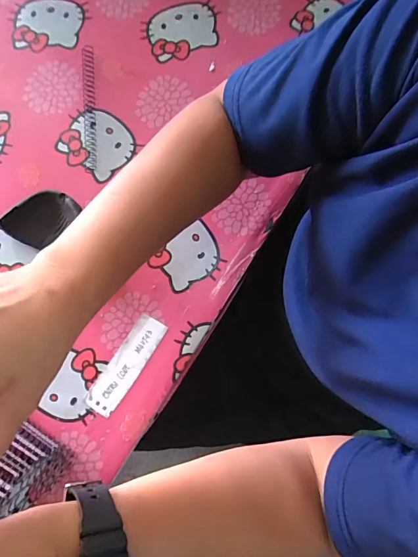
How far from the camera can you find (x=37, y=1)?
1.510ft

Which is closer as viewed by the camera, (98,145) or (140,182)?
(140,182)

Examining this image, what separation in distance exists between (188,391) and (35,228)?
0.251 metres

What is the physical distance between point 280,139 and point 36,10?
385mm

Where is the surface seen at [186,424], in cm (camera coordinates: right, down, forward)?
(-2.7, 17.2, 45.3)

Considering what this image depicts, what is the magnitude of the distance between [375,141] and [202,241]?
8.34 inches

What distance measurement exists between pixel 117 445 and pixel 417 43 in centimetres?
39.1

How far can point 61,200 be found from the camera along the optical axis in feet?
1.314

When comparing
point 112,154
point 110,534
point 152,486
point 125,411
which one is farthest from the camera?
point 112,154

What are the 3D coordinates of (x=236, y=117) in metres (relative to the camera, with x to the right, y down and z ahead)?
(0.021, -0.123, 0.294)

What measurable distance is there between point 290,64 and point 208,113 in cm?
7.0

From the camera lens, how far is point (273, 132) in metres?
0.277

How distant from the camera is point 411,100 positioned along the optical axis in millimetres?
208

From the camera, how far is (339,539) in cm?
27.6

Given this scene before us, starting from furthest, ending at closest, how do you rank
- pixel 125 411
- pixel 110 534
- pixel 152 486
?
pixel 125 411 > pixel 152 486 > pixel 110 534

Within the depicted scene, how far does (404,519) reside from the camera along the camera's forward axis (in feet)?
0.773

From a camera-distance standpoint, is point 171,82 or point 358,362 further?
point 171,82

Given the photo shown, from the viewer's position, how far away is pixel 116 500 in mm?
246

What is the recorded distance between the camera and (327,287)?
0.317 meters

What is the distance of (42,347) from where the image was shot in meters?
0.201

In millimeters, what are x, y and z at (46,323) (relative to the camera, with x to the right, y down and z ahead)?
(-86, 24, 205)

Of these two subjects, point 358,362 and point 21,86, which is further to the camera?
point 21,86

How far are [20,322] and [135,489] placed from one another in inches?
5.58
